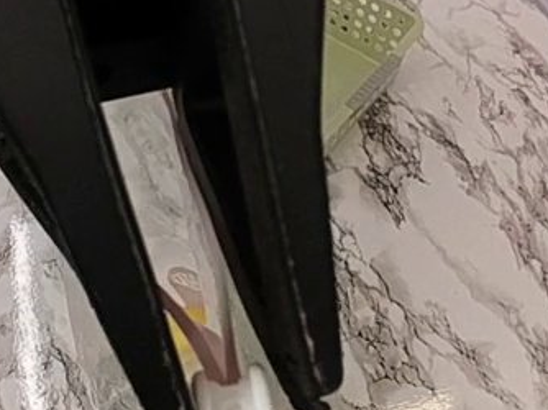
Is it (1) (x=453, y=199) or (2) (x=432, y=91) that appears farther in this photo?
(2) (x=432, y=91)

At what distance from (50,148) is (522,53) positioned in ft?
2.206

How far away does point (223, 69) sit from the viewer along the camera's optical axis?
0.070 meters

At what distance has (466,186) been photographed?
52.6 cm

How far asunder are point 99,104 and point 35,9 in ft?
0.045

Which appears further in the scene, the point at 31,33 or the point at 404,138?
the point at 404,138

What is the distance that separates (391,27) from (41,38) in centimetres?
53.7

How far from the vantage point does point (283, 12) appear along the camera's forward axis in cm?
6.7

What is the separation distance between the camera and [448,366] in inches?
17.37

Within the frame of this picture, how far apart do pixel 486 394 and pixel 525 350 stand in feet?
0.181

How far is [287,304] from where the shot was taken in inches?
2.66

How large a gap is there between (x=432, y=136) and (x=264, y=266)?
0.516 meters

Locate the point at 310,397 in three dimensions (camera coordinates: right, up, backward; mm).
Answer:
(5, -24, -69)

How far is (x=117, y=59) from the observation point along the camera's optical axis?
110mm

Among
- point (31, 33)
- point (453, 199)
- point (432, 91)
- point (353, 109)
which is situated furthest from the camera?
point (432, 91)

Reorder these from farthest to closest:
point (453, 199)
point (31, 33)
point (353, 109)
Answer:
point (453, 199)
point (353, 109)
point (31, 33)

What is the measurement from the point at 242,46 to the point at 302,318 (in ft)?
0.110

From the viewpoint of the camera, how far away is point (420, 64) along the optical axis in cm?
60.1

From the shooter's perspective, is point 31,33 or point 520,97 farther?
point 520,97

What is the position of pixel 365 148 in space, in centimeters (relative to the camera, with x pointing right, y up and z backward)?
(8.8, 5.4, -54.3)

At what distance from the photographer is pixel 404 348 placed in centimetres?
44.8

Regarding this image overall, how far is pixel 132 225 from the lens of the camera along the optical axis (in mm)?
64

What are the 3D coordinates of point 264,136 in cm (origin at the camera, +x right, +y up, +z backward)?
(-0.1, 0.8, -6.7)
